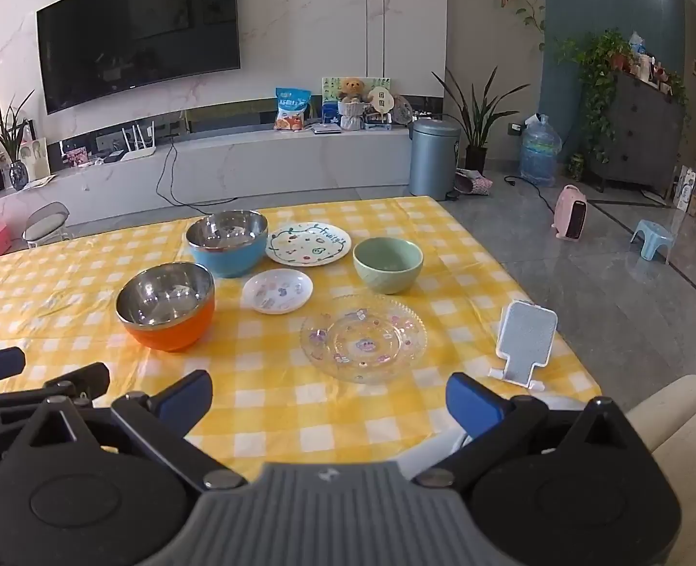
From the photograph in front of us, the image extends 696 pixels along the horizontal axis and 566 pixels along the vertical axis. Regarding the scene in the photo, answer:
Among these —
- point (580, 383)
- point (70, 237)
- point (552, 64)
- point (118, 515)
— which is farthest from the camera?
point (552, 64)

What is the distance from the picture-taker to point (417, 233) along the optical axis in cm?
67.0

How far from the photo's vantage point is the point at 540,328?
383mm

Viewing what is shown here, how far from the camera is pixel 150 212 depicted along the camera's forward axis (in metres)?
1.76

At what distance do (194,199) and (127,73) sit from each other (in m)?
0.85

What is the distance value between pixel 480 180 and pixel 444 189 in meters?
0.26

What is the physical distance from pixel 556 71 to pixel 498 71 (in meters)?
0.51

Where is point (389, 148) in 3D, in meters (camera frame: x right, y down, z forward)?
(0.231, -0.726, 1.871)

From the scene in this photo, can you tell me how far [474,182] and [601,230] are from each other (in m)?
0.80

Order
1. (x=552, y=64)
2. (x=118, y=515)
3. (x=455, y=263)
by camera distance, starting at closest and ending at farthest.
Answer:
(x=118, y=515)
(x=455, y=263)
(x=552, y=64)

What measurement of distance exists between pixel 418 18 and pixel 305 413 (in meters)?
2.18

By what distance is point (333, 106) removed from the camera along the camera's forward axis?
6.193 feet

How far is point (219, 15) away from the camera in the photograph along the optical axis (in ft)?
4.64

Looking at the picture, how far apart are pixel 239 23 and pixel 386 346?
194.0 cm

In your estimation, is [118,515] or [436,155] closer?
[118,515]

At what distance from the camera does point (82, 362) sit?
0.38 m

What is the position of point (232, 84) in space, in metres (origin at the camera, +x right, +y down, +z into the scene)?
(-0.626, -1.106, 1.727)

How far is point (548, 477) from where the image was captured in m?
0.06

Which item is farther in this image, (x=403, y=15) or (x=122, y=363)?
(x=403, y=15)

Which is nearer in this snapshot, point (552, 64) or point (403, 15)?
point (403, 15)

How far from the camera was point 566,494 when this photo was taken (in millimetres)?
49

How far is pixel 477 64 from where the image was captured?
1894 millimetres

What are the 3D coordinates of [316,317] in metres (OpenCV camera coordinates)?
(-0.040, 0.045, 0.468)
